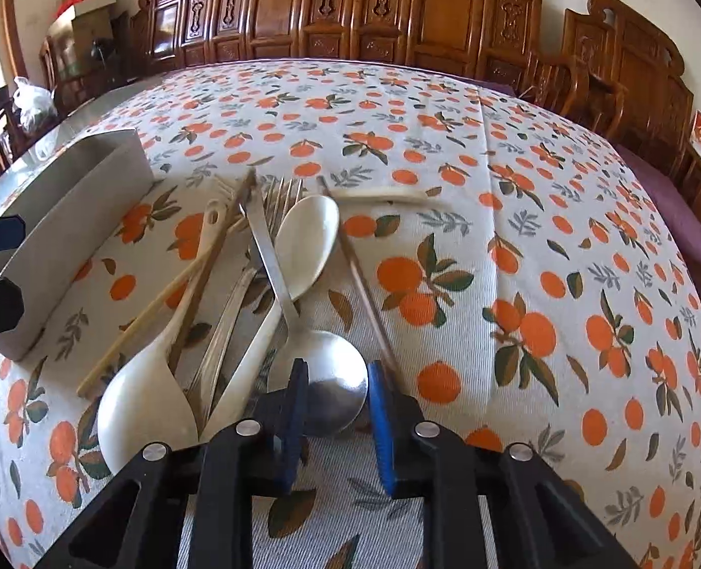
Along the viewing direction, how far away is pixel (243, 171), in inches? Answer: 9.2 in.
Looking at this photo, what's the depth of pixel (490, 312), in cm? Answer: 15.6 cm.
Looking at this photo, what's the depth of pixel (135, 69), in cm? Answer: 118.6 cm.
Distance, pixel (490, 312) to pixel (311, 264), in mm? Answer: 100 mm.
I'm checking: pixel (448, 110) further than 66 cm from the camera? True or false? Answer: False.
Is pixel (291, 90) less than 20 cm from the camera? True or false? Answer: False.
